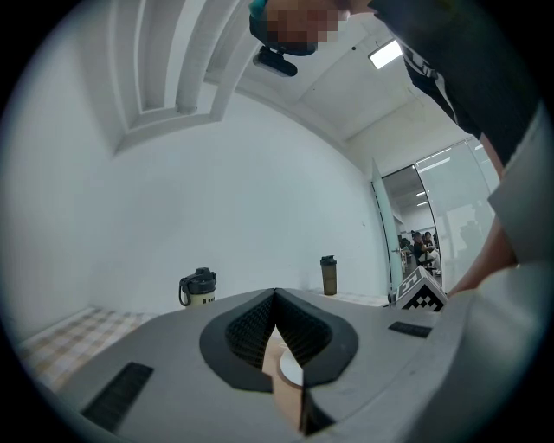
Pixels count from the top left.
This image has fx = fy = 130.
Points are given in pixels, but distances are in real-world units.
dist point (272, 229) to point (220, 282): 37.5 cm
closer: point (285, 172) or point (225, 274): point (225, 274)
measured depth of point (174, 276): 41.8 cm
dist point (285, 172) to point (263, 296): 89.5 cm
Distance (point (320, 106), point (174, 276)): 269.5 cm
